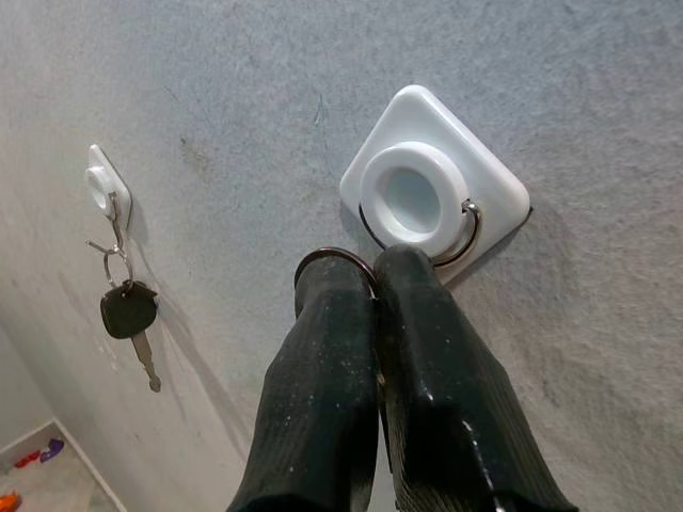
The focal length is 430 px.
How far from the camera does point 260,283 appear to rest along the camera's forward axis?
180mm

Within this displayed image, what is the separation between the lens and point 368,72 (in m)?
0.105

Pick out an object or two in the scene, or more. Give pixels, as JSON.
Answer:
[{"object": "key ring", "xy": [331, 251]}]

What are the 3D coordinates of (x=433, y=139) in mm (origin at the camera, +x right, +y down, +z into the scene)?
(21, -25, 96)

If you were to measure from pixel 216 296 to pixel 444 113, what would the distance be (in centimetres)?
15.8

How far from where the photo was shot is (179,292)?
245 mm

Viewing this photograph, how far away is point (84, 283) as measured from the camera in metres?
0.392

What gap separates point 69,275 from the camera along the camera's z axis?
42.2 centimetres

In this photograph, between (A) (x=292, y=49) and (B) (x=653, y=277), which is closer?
(B) (x=653, y=277)

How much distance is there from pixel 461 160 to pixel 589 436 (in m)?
0.076

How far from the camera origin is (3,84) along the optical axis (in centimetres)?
32.2

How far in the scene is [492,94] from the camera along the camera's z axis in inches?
3.43

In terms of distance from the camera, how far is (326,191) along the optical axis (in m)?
0.132

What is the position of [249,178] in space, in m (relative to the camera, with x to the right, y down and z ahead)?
(-0.033, -0.026, 0.157)

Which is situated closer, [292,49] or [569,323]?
[569,323]

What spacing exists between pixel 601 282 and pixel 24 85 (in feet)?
1.178

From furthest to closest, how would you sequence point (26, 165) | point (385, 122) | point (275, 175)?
point (26, 165) > point (275, 175) > point (385, 122)

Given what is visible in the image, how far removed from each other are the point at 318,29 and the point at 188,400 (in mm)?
288
